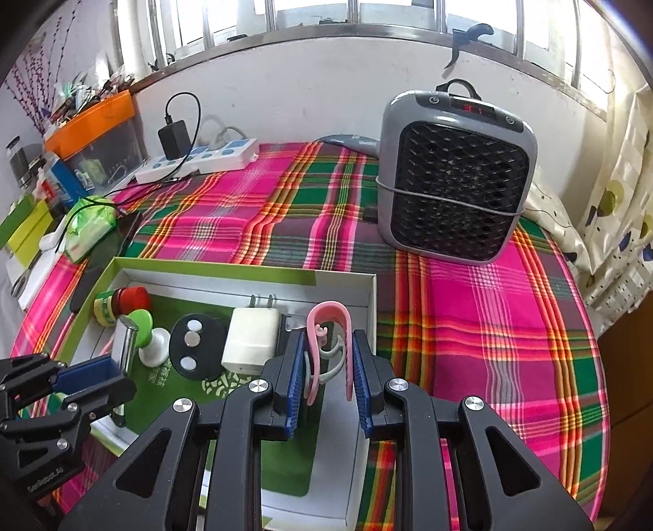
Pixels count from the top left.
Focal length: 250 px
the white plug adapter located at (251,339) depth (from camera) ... 13.9cm.
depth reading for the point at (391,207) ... 17.3cm.
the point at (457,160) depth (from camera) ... 13.1cm.
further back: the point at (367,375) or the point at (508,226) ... The point at (508,226).
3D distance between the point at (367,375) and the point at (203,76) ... 54.7cm.
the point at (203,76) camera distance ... 33.1cm.
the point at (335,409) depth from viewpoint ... 12.9cm.
